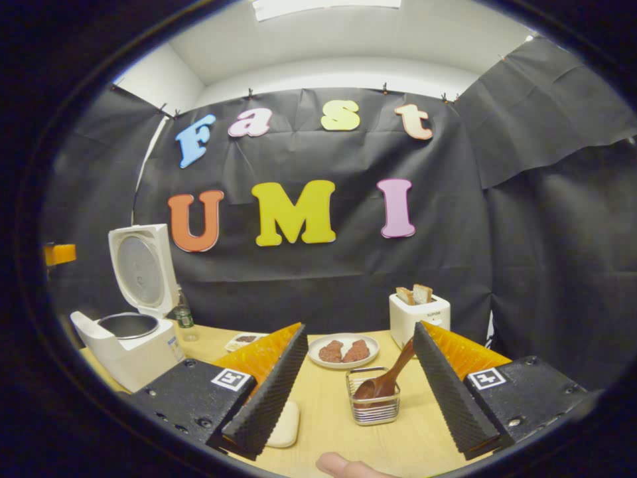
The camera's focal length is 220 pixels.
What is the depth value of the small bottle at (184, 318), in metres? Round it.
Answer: 0.57 m.
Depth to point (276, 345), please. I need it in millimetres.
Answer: 115 mm.
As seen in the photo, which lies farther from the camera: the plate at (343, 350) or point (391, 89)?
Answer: Point (391, 89).
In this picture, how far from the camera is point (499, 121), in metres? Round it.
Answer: 0.57 m.
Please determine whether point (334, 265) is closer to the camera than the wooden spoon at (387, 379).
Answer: No.
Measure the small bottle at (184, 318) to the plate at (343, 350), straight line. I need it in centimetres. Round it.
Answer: 54 cm.
